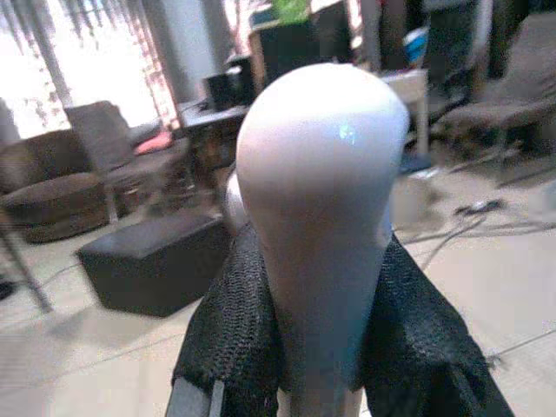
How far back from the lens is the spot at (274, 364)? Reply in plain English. I'd estimate 6.0 centimetres.
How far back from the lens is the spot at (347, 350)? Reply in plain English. I'd estimate 6.4 centimetres.
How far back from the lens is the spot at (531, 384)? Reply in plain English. I'd estimate 87.1 centimetres.
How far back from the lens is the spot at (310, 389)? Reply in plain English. I'd estimate 7.0 centimetres.
